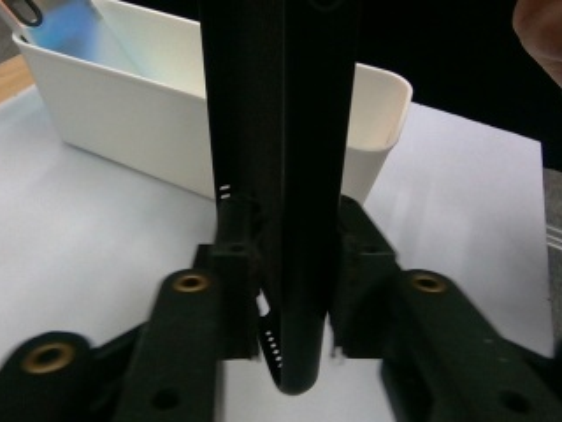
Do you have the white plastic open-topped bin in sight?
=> Yes.
